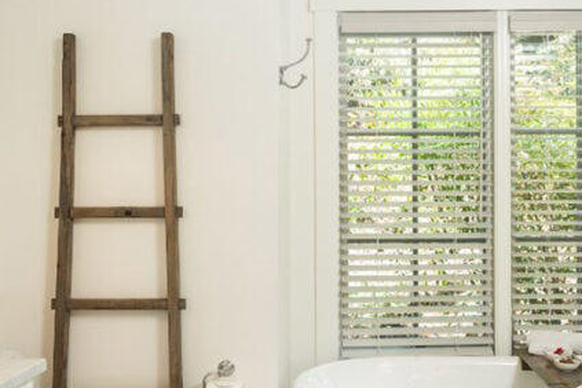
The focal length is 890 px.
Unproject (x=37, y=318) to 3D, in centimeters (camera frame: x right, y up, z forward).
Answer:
(-93, -46, 324)

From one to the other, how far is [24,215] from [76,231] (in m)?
0.21

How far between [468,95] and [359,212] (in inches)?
28.2

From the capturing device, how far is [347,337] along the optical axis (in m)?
4.03

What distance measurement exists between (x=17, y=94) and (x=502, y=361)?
2250mm

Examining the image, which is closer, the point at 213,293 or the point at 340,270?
the point at 213,293

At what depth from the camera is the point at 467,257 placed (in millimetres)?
4034

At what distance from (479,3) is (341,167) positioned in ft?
3.11

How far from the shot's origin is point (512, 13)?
4025 mm

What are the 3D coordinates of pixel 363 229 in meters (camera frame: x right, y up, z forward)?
(0.33, -0.16, 4.03)

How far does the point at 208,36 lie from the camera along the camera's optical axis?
3240 mm

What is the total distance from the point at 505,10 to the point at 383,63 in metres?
0.59

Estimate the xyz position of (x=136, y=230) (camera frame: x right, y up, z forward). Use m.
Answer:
(-0.56, -0.13, 3.23)

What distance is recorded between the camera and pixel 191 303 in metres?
3.23

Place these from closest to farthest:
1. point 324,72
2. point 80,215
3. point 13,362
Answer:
point 13,362 < point 80,215 < point 324,72

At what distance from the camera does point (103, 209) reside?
3.17 m

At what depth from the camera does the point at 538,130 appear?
13.2ft

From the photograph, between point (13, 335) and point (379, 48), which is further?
point (379, 48)

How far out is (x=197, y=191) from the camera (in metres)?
3.24

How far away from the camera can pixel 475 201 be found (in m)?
4.04

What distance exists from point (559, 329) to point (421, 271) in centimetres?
65

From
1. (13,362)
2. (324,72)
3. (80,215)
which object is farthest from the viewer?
(324,72)

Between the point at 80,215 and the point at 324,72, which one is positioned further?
the point at 324,72
